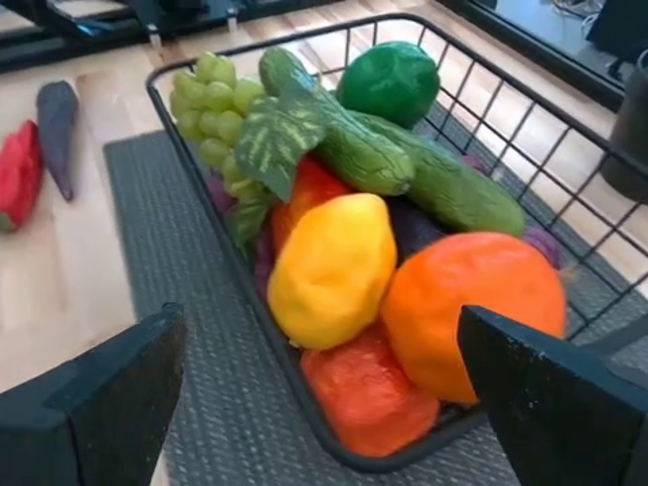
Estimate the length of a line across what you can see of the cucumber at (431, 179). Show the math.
Physical span ≈ 3.5 cm
Opposite edges: (416, 203), (450, 153)
Apparent span = √((450 - 416)² + (203 - 153)²) = 60 px
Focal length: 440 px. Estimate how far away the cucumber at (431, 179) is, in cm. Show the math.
Depth = focal length · physical span / apparent span = 440 · 3.5 / 60 = 25.7 cm
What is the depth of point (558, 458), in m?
0.075
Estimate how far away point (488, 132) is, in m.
0.454
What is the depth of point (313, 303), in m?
0.192
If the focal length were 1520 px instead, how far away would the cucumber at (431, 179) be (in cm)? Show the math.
Depth = focal length · physical span / apparent span = 1520 · 3.5 / 60 = 88.7 cm
